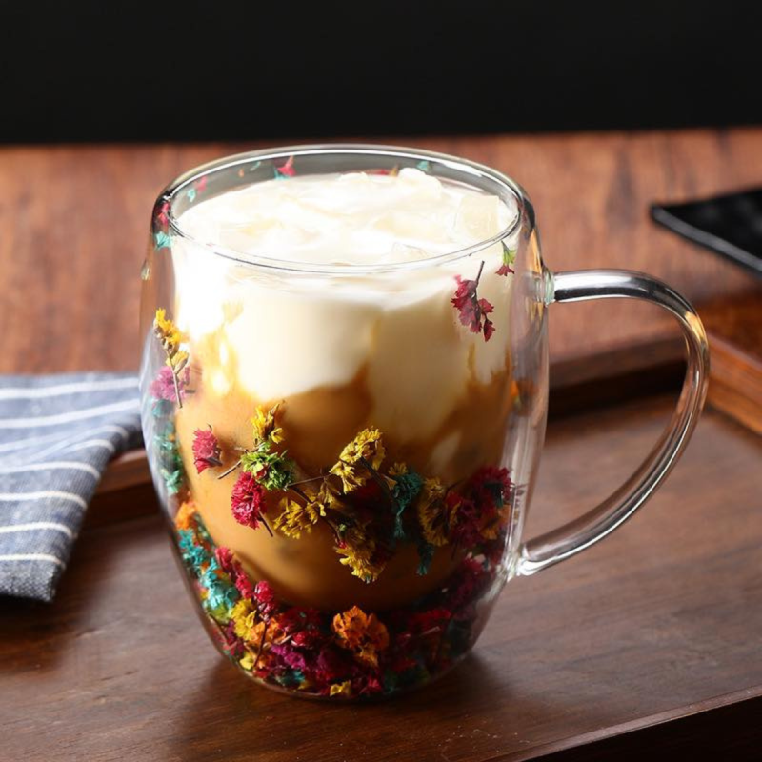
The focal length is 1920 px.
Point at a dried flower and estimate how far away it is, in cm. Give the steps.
Location: (171, 349)
Edge pixels: (161, 309), (182, 406)
Size in pixels = √((182 − 161)² + (406 − 309)²) = 99 px
Real size ≈ 2.2 cm
Distance from the camera = focal length × real size / size in pixels = 1920 × 2.2 / 99 = 42.7 cm
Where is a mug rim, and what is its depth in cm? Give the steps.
Location: (344, 149)
Edge pixels: (158, 203), (530, 203)
Size in pixels = 530 − 158 = 372 px
Real size ≈ 8.4 cm
Distance from the camera = focal length × real size / size in pixels = 1920 × 8.4 / 372 = 43.4 cm
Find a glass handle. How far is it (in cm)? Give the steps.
Location: (668, 441)
Edge pixels: (588, 547), (659, 281)
Size in pixels = √((659 − 588)² + (547 − 281)²) = 275 px
Real size ≈ 6.2 cm
Distance from the camera = focal length × real size / size in pixels = 1920 × 6.2 / 275 = 43.3 cm
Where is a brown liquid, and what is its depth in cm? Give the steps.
Location: (319, 451)
Edge pixels: (190, 482), (499, 462)
Size in pixels = √((499 − 190)² + (482 − 462)²) = 310 px
Real size ≈ 6.6 cm
Distance from the camera = focal length × real size / size in pixels = 1920 × 6.6 / 310 = 40.9 cm
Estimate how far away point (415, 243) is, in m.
0.407
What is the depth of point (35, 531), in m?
0.476
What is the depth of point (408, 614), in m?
0.427
